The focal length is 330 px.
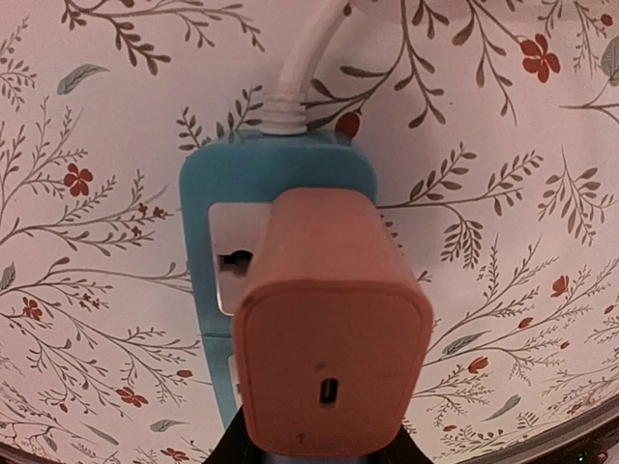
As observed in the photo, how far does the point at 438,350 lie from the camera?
138mm

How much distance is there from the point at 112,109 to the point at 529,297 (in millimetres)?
188

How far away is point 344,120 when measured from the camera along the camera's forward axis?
10.0 centimetres

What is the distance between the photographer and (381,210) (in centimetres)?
11.2

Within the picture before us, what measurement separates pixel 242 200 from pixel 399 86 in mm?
61

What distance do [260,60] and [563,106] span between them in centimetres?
11.4

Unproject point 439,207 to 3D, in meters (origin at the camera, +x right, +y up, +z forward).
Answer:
(0.046, 0.008, 0.111)

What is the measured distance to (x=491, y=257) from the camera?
120 millimetres

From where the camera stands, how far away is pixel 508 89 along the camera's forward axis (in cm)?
9.5

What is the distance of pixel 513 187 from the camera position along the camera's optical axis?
0.108m

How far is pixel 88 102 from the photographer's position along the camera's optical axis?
3.70 inches

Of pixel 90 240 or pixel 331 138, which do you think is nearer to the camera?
pixel 331 138

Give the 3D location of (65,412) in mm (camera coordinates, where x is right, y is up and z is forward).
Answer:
(-174, -129, 164)

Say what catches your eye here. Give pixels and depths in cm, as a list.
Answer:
- teal plastic power strip [280,169]: 7.7 cm

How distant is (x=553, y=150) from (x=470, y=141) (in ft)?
0.131

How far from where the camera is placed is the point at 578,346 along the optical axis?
0.476 feet

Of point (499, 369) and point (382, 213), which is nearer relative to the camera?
point (382, 213)

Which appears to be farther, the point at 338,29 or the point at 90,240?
the point at 90,240
